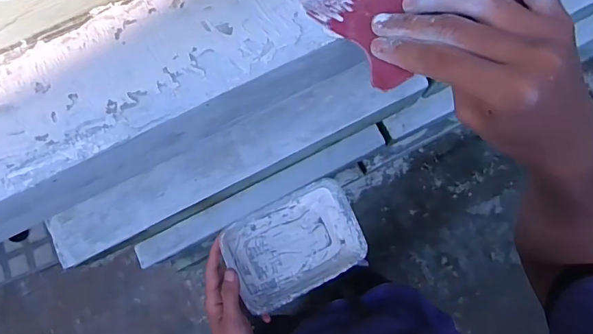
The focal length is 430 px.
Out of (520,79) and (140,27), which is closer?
(520,79)

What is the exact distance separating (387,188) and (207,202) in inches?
45.43

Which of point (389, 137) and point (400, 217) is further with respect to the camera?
point (400, 217)

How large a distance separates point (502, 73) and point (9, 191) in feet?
0.988

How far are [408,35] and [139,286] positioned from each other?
5.166 feet

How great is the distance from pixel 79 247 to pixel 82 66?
1.071ft

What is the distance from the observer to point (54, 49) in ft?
0.958

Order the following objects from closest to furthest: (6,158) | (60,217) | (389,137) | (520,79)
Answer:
1. (520,79)
2. (6,158)
3. (60,217)
4. (389,137)

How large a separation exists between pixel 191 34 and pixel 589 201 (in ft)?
1.039

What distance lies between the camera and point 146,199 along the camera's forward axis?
545 mm

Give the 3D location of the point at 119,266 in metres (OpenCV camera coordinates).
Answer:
(-0.668, 0.375, 1.603)

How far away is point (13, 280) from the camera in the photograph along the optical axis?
159.3 cm

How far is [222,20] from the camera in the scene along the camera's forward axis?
0.973 ft

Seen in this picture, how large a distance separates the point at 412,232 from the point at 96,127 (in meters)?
1.462

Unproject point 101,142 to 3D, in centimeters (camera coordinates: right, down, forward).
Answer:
(-12.8, -1.6, 28.0)

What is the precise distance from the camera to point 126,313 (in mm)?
1571

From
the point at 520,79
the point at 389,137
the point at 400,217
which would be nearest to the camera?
the point at 520,79

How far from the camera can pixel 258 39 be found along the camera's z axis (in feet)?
0.964

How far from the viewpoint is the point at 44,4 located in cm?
26.9

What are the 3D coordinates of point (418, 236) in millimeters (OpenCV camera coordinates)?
(451, 257, 1603)

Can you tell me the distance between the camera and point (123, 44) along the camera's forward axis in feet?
0.962

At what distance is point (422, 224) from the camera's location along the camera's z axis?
161.2 centimetres
